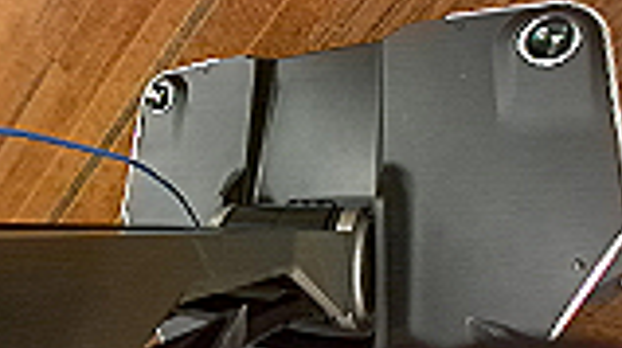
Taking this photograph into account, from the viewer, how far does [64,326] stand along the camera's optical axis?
0.424ft

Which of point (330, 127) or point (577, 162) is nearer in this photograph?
point (577, 162)

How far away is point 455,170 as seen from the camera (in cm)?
39.7

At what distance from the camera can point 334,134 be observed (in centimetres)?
47.9

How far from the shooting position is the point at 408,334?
1.235ft

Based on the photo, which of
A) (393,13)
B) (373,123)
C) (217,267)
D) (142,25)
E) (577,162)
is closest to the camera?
(217,267)

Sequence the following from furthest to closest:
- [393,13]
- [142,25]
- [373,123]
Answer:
[142,25], [393,13], [373,123]

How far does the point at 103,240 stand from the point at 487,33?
0.43 metres

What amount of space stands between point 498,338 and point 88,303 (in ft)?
0.49

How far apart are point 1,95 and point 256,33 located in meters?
0.94

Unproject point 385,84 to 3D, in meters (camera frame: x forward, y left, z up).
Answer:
(0.435, -0.091, 0.111)

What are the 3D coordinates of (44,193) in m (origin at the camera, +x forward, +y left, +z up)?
(1.088, 0.831, -0.061)

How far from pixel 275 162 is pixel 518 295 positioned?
1.066 ft

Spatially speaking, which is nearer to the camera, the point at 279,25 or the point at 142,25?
the point at 279,25

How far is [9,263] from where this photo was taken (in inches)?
4.63

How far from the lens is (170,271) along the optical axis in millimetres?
167

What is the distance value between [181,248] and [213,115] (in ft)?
1.25

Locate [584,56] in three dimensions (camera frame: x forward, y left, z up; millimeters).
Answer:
(364, -278, 120)

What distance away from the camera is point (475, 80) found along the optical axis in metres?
0.40

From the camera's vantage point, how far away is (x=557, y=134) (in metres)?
0.37

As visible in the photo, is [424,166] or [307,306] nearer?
[307,306]

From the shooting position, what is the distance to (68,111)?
1.06 m
